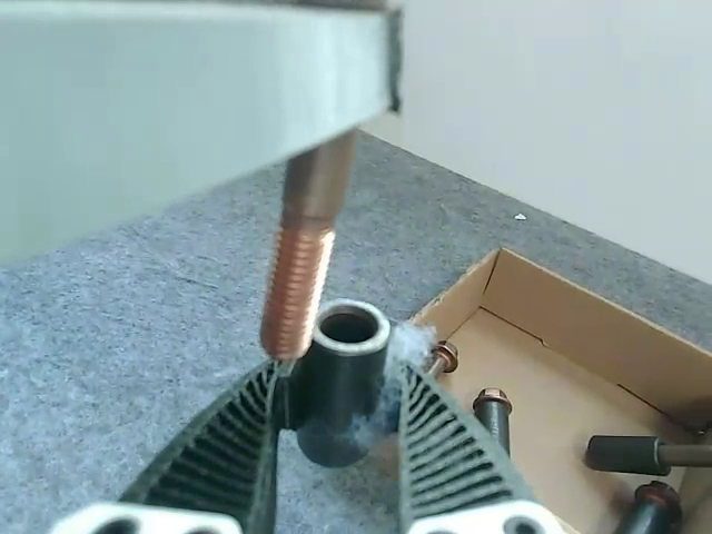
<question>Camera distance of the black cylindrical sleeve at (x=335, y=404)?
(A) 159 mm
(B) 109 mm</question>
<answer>B</answer>
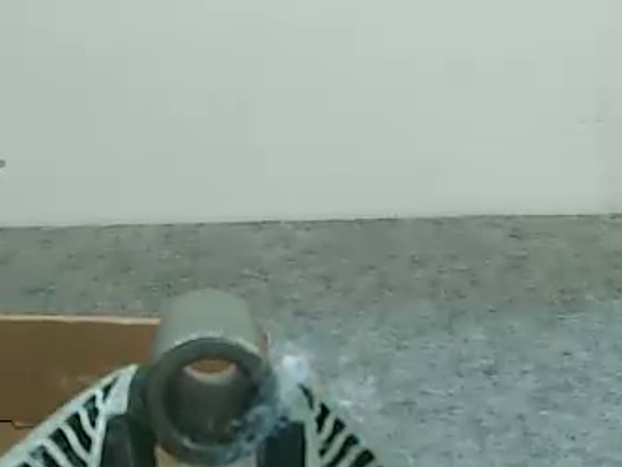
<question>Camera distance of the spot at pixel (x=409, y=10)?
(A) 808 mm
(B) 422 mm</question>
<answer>B</answer>
